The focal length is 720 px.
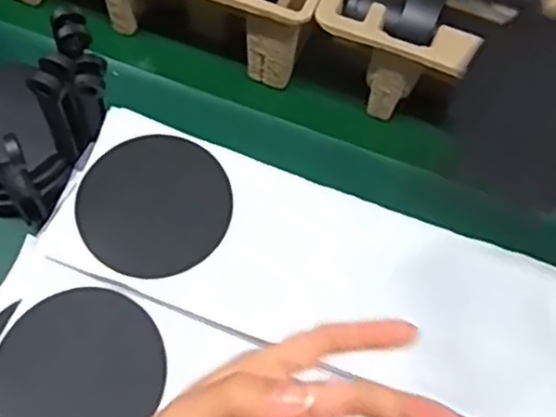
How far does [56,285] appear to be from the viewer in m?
0.433

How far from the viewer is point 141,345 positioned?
0.426 meters

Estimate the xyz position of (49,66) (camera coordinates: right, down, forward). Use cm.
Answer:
(-13.6, -8.5, 41.9)

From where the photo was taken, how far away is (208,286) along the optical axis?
43.9 cm

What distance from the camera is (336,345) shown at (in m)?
0.334

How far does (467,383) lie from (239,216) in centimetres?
16.4

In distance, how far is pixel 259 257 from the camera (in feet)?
1.470

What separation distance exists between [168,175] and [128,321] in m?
0.093

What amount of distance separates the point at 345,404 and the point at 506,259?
168 millimetres

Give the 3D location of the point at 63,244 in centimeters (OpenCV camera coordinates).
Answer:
(-13.1, 2.0, 44.1)

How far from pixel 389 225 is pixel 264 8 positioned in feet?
0.581

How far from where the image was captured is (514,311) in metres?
0.430

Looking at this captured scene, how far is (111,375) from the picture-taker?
0.420 m

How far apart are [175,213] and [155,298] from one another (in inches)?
2.12

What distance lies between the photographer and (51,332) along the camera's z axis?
1.390 ft

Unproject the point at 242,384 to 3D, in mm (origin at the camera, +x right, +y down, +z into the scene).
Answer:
(-14, 63, 273)

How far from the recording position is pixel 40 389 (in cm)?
41.3

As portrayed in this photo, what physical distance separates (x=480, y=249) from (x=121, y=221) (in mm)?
220
